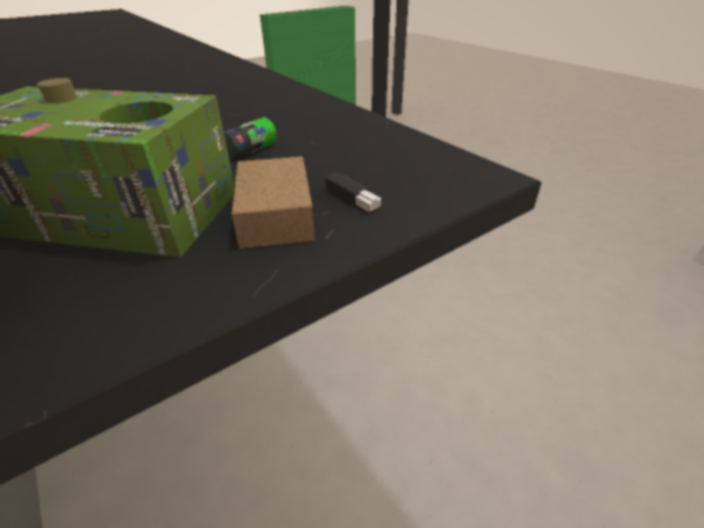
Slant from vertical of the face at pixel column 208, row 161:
0 deg
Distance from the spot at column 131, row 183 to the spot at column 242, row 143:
15.4cm
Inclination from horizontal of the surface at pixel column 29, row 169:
90 deg
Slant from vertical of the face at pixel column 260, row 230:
0 deg
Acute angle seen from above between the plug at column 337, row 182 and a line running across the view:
50 deg
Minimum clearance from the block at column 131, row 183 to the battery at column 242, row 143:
5.4cm
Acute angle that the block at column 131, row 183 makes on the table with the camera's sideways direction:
11 deg
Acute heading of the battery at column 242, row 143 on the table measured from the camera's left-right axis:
52 deg
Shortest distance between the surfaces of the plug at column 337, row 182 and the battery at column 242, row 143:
9.8cm
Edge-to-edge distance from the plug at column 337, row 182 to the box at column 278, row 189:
1.6cm
